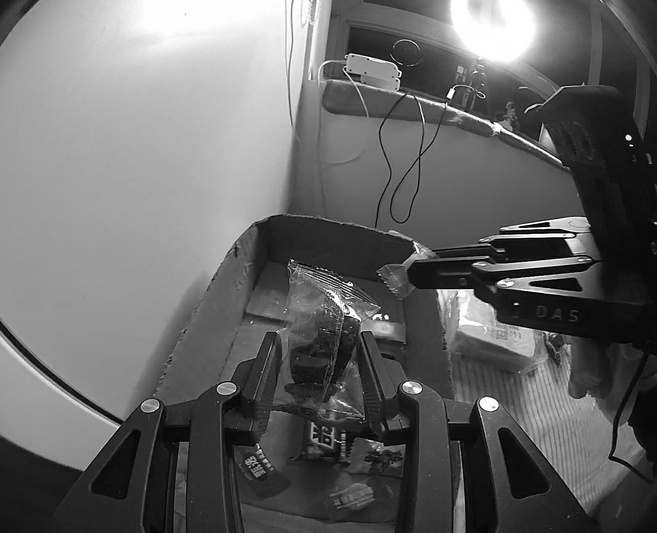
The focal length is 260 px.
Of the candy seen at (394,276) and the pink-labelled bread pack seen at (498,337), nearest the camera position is the candy.
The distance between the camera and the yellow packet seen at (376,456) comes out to 0.140 metres.
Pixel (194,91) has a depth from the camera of 0.143 metres.
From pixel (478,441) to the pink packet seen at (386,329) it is 0.178 metres.
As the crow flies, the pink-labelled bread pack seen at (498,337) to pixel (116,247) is 0.312 metres.
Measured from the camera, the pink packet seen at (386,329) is 0.231 metres away.
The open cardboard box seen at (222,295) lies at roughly 0.194 metres from the camera.
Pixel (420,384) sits 0.078 metres from the camera.
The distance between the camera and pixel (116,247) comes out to 0.111 metres.
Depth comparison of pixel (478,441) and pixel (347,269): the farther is pixel (347,269).
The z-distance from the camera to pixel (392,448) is 0.142 metres.
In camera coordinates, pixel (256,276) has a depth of 0.259 metres.
